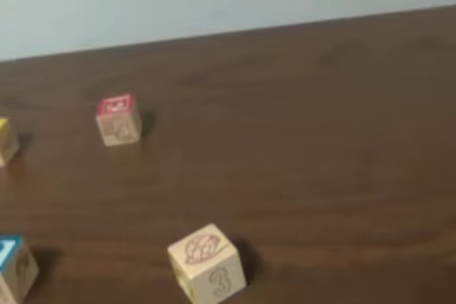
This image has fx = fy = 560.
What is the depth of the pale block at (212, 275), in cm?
30.3
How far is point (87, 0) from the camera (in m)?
0.654
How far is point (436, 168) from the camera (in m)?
0.375
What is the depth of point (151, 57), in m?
0.616
